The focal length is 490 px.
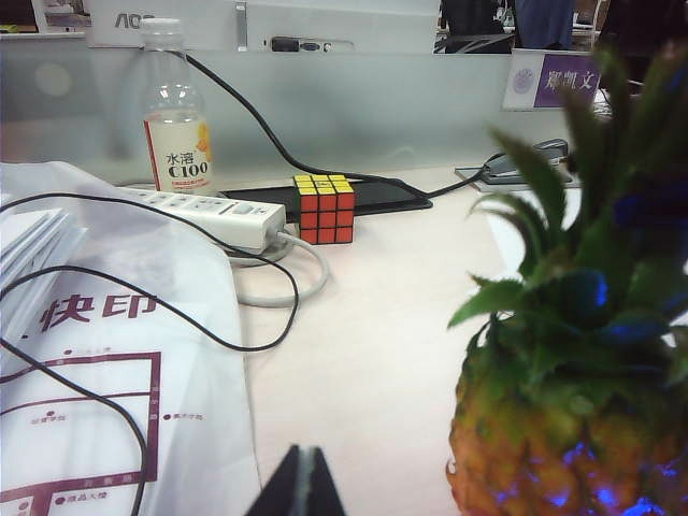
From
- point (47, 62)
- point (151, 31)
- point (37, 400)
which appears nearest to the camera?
point (37, 400)

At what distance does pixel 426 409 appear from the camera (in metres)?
0.320

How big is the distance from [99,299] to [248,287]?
0.403ft

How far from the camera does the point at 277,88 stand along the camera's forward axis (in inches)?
25.27

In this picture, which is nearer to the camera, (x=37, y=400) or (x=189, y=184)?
(x=37, y=400)

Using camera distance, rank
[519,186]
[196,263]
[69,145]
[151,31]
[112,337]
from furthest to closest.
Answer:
[519,186]
[69,145]
[151,31]
[196,263]
[112,337]

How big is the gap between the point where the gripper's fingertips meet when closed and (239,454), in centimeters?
20.3

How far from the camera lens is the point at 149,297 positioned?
0.361 metres

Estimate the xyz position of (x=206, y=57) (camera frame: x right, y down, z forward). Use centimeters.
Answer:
(-17.7, -24.4, 59.3)

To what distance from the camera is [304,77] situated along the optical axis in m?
0.646

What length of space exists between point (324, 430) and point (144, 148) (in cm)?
46.6

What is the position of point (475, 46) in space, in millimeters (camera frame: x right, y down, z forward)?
(212, -368, 849)

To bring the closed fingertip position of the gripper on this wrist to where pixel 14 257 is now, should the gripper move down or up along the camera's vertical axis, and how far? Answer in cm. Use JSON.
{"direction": "up", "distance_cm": 3.9}

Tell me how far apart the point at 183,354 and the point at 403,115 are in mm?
519

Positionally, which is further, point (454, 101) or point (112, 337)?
point (454, 101)

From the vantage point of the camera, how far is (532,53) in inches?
28.59

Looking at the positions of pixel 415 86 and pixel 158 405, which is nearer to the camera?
pixel 158 405

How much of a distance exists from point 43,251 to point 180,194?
193mm

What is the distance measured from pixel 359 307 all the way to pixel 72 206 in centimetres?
26.3

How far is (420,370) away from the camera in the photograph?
353 mm

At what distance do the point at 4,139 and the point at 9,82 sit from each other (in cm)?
6.5

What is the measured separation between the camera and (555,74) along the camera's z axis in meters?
0.758

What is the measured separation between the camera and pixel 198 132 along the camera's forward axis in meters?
0.527

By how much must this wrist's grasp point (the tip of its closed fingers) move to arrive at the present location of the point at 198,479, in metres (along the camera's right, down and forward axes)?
(-0.070, 0.075, 0.157)

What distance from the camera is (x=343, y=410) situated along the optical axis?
1.036 feet

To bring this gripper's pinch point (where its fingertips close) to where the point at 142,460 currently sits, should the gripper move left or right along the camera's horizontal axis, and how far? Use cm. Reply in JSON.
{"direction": "left", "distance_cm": 9.5}

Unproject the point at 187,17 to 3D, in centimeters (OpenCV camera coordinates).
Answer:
(-24.7, -36.1, 73.2)
